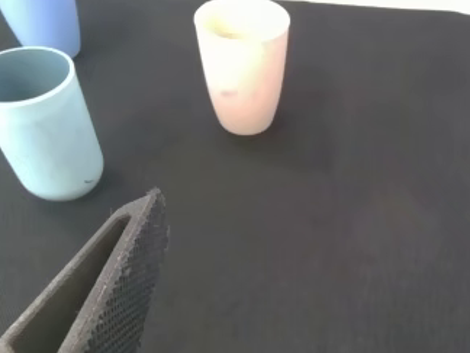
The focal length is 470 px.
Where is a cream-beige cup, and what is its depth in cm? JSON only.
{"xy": [241, 64], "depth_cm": 38.4}
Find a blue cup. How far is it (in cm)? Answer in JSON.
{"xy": [34, 5], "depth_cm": 45.1}
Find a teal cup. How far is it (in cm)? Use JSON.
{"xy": [35, 122], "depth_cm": 31.9}
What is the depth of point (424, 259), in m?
0.367
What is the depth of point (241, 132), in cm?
44.8
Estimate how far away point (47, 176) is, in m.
0.358
